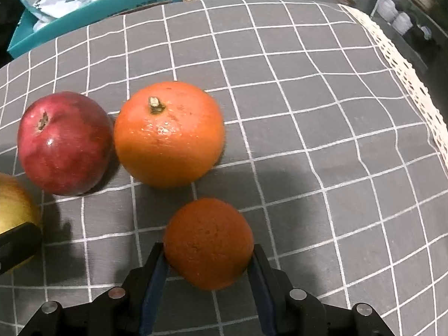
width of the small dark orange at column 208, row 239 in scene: 41 mm
